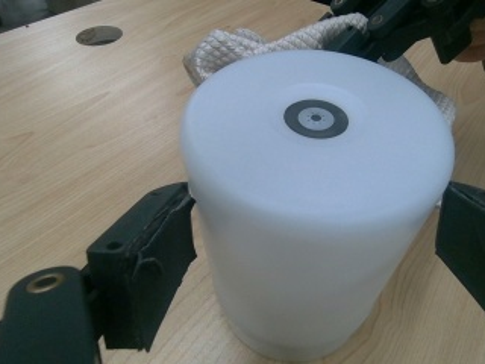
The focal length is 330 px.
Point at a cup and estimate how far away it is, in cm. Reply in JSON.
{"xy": [316, 197], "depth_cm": 6.8}
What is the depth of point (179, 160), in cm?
25.1
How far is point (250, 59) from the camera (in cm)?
9.8
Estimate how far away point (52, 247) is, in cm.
19.8
